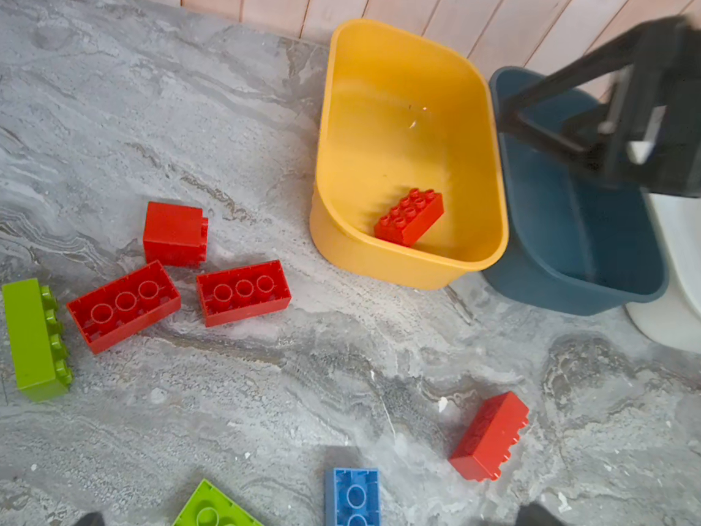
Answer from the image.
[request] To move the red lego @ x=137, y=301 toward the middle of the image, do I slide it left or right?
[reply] right
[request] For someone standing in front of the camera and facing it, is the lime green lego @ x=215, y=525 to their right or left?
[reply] right
